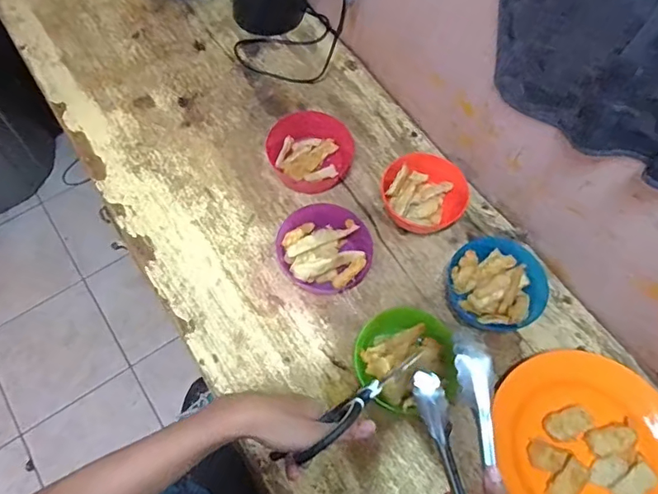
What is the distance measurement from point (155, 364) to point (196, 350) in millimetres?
789

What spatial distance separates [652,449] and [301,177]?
515 millimetres

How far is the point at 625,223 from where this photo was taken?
53.9 cm

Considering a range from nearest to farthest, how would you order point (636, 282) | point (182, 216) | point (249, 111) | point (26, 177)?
point (636, 282) < point (182, 216) < point (249, 111) < point (26, 177)

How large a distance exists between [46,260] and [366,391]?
48.09 inches

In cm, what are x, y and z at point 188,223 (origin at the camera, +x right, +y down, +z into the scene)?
(-18.8, -3.1, 67.2)

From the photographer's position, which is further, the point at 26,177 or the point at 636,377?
the point at 26,177

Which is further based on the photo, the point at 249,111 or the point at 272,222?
the point at 249,111

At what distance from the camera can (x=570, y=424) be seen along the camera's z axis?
58.4 cm

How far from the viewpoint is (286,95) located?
0.779 metres

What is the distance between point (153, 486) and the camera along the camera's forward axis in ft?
1.264

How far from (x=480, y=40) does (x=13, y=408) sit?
1.320 meters

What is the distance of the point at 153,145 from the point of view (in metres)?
0.723

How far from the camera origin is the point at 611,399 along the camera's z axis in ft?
1.954

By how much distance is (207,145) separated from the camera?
72.7 centimetres

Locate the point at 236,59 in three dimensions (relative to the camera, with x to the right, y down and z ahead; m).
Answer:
(-0.146, -0.295, 0.798)

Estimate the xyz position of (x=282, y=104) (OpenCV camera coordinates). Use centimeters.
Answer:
(-7.1, -21.6, 77.2)

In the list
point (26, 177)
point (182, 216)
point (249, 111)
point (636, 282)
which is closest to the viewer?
point (636, 282)

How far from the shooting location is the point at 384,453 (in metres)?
0.568

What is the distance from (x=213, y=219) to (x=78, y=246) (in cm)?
92.2

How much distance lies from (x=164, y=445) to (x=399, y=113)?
1.874 ft

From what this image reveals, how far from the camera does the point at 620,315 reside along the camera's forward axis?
24.51 inches

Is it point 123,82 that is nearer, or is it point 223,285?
point 223,285
